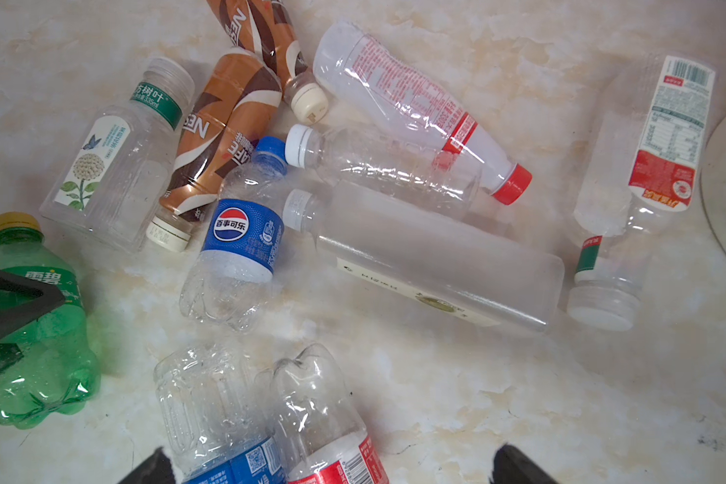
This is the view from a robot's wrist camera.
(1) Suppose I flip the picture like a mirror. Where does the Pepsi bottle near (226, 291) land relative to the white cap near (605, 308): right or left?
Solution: right
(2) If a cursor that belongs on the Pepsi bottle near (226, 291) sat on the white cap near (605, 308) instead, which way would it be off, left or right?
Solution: right
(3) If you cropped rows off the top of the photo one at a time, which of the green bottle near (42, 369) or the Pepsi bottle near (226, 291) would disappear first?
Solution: the Pepsi bottle
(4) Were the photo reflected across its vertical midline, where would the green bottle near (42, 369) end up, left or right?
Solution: right
